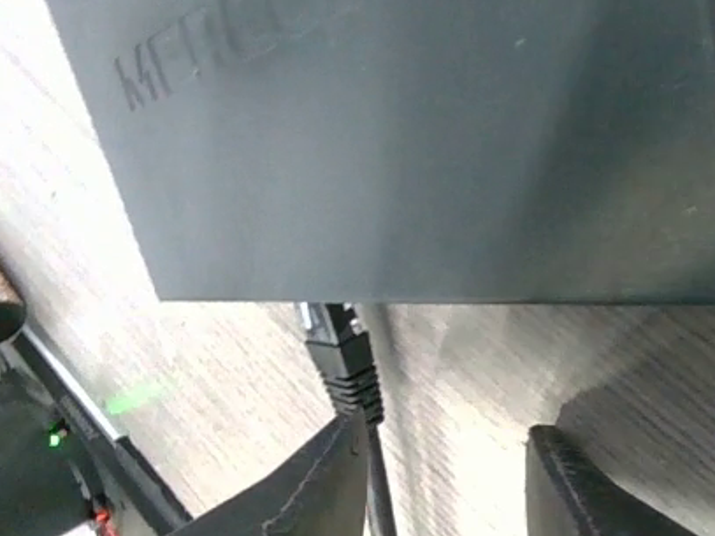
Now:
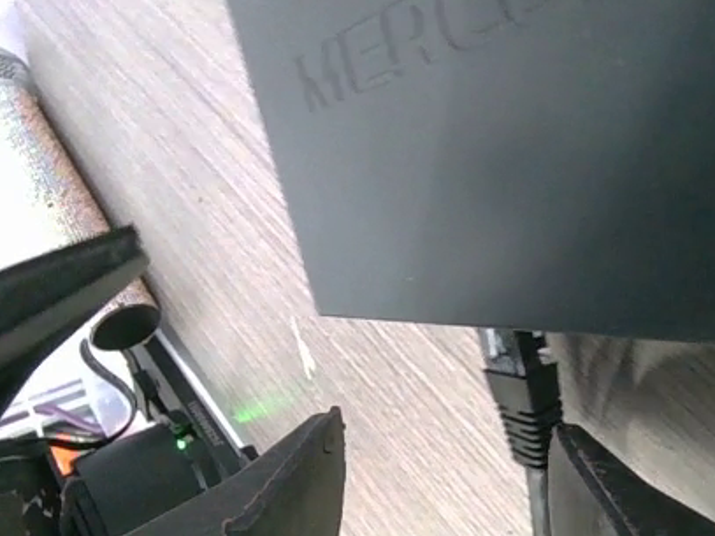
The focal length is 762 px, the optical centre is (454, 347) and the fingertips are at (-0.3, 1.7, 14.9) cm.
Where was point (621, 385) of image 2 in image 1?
[427, 350]
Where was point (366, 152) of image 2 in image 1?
[182, 147]
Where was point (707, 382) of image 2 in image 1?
[488, 341]
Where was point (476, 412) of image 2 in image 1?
[314, 382]
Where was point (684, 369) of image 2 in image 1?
[470, 331]
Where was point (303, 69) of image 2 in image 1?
[120, 70]
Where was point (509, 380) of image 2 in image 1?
[326, 349]
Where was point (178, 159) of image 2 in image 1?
[28, 153]
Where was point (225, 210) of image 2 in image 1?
[78, 204]
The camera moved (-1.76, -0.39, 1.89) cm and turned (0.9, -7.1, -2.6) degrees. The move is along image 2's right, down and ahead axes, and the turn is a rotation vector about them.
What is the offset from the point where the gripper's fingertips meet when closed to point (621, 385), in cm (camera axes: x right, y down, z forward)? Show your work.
Same point in image 1: (427, 350)
Lens distortion: small
Without the rotation = (427, 350) rotated by (-0.9, 7.1, 2.6) degrees = (521, 363)
Parallax in x = 521 - 621 = -100 px
Pixels from centre = 521 - 454 = 67 px
Depth = (focal length * move right - pixels from centre * move ahead) / parallax = (762 * (-1.76) - 67 * 1.89) / (-100) = (-1341.12 - 126.63) / (-100) = -1467.75 / (-100) = 14.7 cm
Right of the camera = (x - centre x) * depth / focal length = (621 - 454) * 14.7 / 762 = 3.2 cm
Down from the camera = (y - centre y) * depth / focal length = (385 - 347) * 14.7 / 762 = 0.7 cm
Offset = (right, down, depth) - fingertips = (3.2, 0.7, 14.7) - (-0.3, 1.7, 14.9) = (3.5, -1.0, -0.2) cm
If I closed now, would that point be between the fingertips? maybe
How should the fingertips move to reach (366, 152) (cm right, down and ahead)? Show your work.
Same point in image 1: (182, 147)
Lens distortion: small
Without the rotation = (182, 147) rotated by (-0.9, 7.1, 2.6) degrees = (294, 157)
Parallax in x = 294 - 366 = -72 px
Pixels from centre = 294 - 454 = -160 px
Depth = (focal length * move right - pixels from centre * move ahead) / parallax = (762 * (-1.76) - (-160) * 1.89) / (-72) = (-1341.12 - (-302.4)) / (-72) = -1038.72 / (-72) = 14.4 cm
Right of the camera = (x - centre x) * depth / focal length = (366 - 454) * 14.4 / 762 = -1.7 cm
Down from the camera = (y - centre y) * depth / focal length = (152 - 347) * 14.4 / 762 = -3.7 cm
Offset = (right, down, depth) - fingertips = (-1.7, -3.7, 14.4) - (-0.3, 1.7, 14.9) = (-1.4, -5.4, -0.5) cm
If I closed now, would that point be between the fingertips? no
